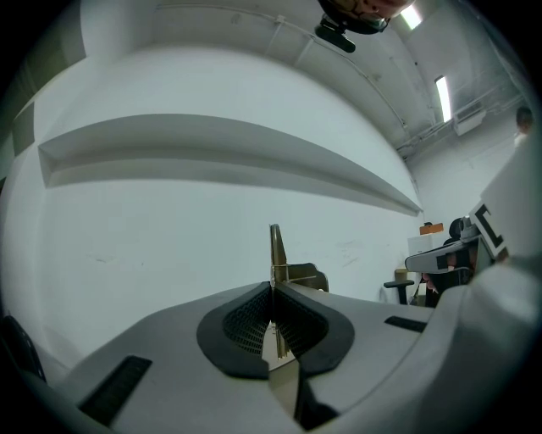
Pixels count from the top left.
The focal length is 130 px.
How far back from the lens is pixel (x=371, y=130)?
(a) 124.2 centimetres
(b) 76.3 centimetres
a
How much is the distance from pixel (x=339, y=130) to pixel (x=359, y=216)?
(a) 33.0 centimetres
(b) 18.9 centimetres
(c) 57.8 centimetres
c
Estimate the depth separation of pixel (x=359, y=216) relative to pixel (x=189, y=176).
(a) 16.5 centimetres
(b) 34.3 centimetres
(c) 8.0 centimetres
b
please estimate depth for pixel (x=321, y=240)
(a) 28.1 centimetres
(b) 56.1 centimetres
b
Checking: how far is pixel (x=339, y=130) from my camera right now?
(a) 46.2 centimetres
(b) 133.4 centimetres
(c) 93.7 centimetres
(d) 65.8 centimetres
d
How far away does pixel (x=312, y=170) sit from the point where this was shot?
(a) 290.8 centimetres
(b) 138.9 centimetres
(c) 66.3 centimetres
c
